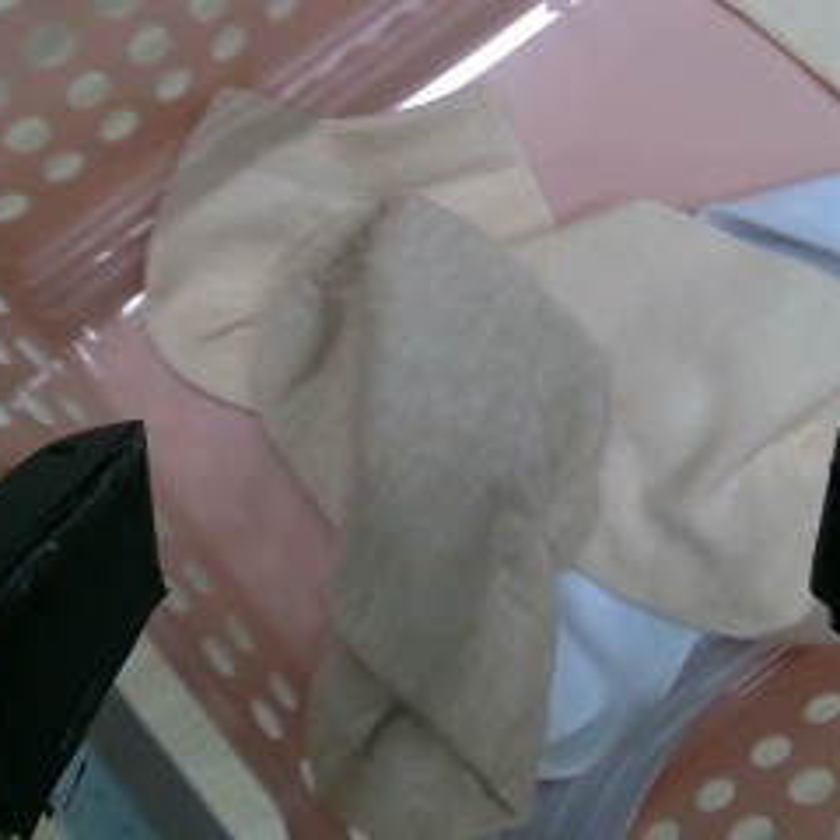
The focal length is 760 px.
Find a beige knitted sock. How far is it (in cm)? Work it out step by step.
Pixel: (764, 358)
Opposite edges: (620, 594), (777, 258)
Size in the image = √((777 - 620)² + (594 - 258)²) = 371 px
Physical size ≈ 8.1 cm
Distance from the camera = focal length · physical size / size in the image = 760 · 8.1 / 371 = 16.6 cm
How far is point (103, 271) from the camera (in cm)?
18.2
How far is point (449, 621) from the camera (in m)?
0.135
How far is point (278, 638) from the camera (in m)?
0.176
